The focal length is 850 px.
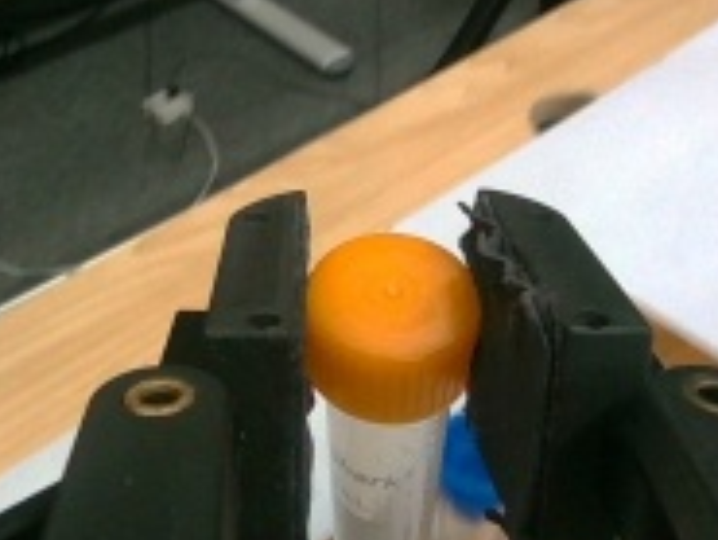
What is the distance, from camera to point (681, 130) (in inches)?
16.62

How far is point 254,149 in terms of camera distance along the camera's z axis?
57.88 inches

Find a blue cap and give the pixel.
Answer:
(467, 472)

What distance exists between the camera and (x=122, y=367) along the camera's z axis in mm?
354

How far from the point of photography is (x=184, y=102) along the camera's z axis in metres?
1.523

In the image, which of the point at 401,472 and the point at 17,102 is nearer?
the point at 401,472

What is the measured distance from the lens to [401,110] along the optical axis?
1.576 ft

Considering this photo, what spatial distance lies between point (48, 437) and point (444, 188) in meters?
0.220

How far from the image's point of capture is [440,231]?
37.5 centimetres

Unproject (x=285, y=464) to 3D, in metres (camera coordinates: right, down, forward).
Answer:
(-0.007, 0.018, 0.078)

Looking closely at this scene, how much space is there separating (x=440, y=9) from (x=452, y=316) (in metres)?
1.796

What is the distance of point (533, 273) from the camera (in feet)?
0.272

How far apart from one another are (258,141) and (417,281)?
4.668ft

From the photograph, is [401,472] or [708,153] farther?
[708,153]

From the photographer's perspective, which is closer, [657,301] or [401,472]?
[401,472]

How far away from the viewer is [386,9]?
70.84 inches

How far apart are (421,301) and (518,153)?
1.117 feet

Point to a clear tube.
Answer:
(382, 530)

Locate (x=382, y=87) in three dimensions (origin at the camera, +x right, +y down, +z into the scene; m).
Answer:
(0.042, -0.345, 1.587)
